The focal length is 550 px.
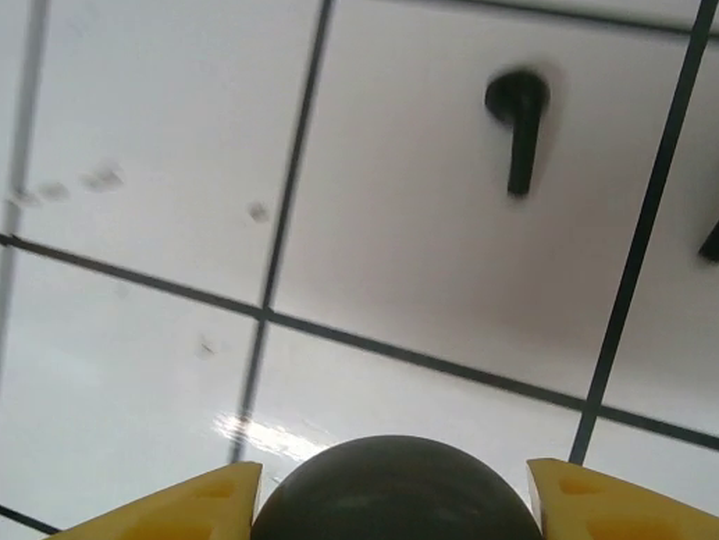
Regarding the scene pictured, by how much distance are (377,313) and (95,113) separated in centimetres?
11.4

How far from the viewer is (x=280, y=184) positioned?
0.168 metres

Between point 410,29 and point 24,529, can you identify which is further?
point 24,529

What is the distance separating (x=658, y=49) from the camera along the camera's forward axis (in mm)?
137

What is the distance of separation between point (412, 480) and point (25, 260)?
170 millimetres

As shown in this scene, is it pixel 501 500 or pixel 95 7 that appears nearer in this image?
pixel 501 500

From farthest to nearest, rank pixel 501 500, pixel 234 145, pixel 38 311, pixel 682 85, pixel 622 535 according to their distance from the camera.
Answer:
pixel 38 311 > pixel 234 145 > pixel 682 85 > pixel 501 500 > pixel 622 535

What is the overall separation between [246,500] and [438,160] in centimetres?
10.5

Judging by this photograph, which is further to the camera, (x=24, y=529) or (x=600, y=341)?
(x=24, y=529)

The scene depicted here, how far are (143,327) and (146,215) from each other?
0.037 metres

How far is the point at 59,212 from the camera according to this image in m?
0.191

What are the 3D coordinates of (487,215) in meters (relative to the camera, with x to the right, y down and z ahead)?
(0.035, -0.015, 0.151)

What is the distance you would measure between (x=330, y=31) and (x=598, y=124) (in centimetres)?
8.0

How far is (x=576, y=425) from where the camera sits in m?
0.147

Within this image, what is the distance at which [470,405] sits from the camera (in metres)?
0.155

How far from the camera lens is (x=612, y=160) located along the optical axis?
0.141 meters

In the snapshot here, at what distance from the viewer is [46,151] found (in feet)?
0.625

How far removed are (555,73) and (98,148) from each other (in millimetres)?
144

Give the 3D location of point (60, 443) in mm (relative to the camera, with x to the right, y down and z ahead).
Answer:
(-106, 62, 197)

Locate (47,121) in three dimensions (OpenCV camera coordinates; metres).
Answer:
(-0.104, -0.050, 0.190)

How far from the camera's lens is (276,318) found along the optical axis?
0.559ft

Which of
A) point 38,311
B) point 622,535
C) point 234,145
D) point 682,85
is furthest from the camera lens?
point 38,311

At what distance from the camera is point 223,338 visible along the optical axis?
0.577 feet
